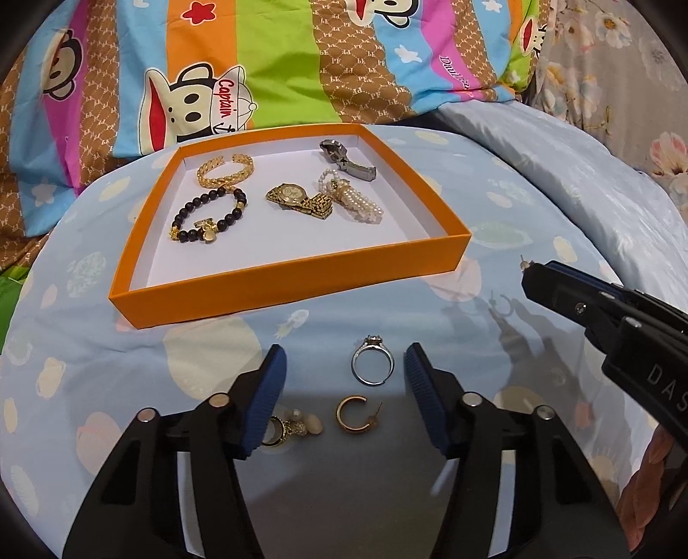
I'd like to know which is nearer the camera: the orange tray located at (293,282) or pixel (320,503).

pixel (320,503)

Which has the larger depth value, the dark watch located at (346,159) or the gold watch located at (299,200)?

the dark watch

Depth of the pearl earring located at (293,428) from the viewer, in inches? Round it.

about 4 in

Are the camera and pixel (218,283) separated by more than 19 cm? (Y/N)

N

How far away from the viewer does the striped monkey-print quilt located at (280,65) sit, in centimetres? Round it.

about 34 cm

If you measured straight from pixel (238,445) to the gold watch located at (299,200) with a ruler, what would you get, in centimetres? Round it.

about 17 cm

